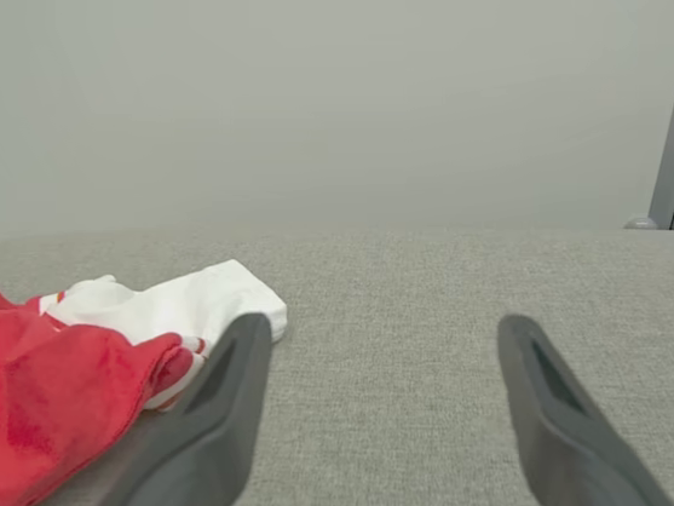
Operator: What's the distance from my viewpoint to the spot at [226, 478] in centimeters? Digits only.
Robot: 8.3
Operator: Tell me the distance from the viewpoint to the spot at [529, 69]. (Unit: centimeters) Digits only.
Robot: 60.1
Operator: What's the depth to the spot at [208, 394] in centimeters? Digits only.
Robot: 8.9
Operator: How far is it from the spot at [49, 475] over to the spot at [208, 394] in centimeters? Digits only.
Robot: 13.7
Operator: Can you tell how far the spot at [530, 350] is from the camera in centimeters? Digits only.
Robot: 9.0
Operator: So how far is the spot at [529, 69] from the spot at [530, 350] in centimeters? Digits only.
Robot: 57.5
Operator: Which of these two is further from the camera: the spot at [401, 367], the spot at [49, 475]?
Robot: spot at [401, 367]
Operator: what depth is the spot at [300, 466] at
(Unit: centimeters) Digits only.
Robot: 21.2
